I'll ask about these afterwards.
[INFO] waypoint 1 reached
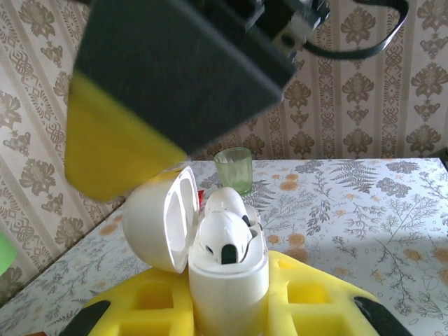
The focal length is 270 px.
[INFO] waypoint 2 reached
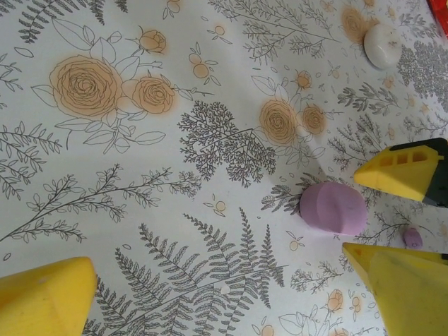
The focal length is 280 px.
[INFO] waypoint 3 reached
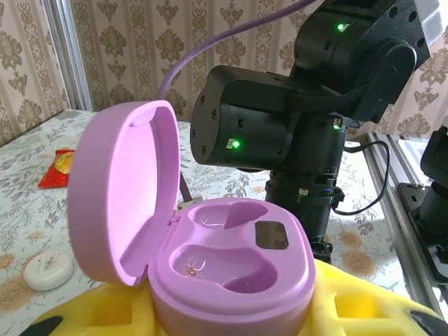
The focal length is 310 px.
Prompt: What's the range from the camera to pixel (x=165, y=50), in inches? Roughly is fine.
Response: around 28 inches

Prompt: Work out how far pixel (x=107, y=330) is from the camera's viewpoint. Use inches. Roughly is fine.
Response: around 2 inches

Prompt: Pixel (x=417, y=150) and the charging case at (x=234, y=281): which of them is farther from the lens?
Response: pixel (x=417, y=150)

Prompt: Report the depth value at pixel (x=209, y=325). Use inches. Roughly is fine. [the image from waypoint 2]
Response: around 7 inches

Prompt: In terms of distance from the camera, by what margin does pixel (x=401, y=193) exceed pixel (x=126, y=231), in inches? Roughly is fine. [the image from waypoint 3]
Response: around 16 inches

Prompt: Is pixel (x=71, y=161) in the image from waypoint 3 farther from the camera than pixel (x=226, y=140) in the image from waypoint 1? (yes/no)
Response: no

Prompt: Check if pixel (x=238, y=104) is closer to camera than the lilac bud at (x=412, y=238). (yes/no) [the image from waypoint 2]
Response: yes

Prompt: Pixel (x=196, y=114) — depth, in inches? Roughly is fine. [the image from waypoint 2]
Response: around 8 inches

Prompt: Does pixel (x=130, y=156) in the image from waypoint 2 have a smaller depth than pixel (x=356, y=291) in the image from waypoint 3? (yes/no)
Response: no

